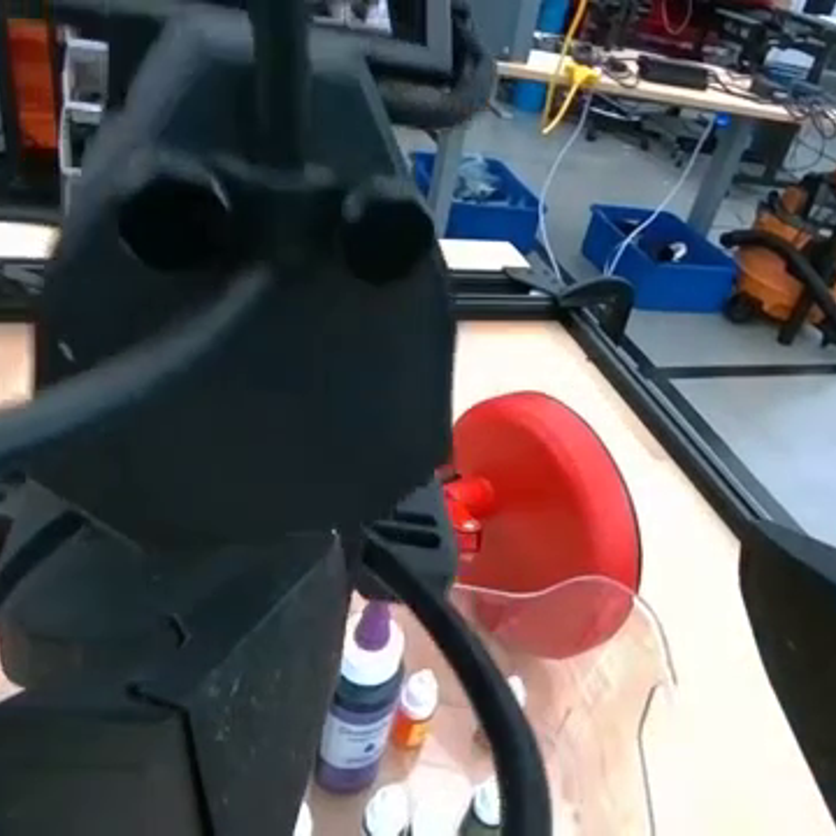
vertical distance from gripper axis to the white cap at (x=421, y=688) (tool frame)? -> It's 7.6in down.
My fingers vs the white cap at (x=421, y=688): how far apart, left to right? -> About 1.4in left, I think.
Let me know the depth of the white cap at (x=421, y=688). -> It's roughly 14.3in from the lens.
